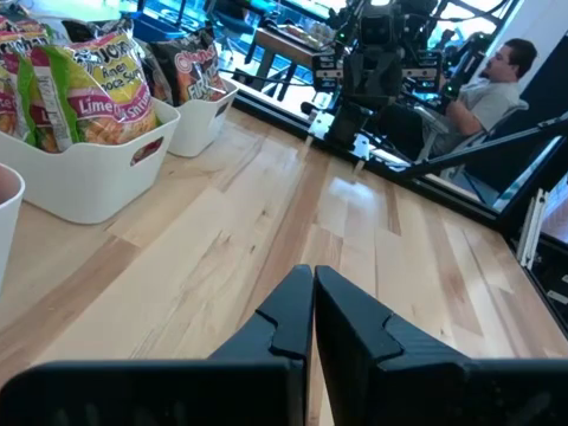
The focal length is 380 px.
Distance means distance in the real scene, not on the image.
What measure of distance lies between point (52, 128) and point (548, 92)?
493.4 centimetres

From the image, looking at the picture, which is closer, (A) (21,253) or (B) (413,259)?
(A) (21,253)

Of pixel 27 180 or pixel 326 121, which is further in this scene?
pixel 326 121

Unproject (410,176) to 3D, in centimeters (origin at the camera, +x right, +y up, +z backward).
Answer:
(24.7, 7.1, -75.8)

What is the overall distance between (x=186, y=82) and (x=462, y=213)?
58.7 centimetres

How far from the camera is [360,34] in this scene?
0.547 m

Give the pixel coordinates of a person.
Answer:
(497,81)

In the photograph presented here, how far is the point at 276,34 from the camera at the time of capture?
2.050 m

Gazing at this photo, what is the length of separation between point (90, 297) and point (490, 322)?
0.432m

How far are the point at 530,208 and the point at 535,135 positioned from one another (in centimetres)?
13.8

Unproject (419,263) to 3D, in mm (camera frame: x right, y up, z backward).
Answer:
(180, -67, -511)

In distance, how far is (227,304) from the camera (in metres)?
0.312

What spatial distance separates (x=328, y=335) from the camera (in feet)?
0.281

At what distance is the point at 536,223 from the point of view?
709 millimetres

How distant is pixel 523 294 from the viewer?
561 millimetres

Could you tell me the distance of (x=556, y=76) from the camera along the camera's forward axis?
13.109 feet

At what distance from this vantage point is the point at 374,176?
0.739 metres
